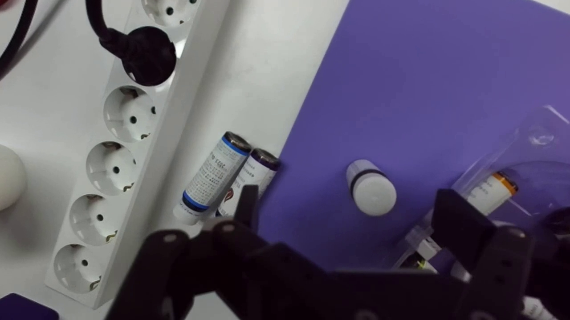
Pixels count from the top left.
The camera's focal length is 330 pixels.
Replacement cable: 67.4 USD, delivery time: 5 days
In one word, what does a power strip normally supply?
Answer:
Electricity
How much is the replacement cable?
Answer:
67.4 USD
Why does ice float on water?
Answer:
Ice floats because it is less dense than liquid water.
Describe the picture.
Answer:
A dark gripper is over a white and purple surface with a white power strip, small cylindrical items and a clear plastic container.
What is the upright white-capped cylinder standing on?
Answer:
It is standing on the purple surface.
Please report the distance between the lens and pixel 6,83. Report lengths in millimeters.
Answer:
Approx. 281 mm.
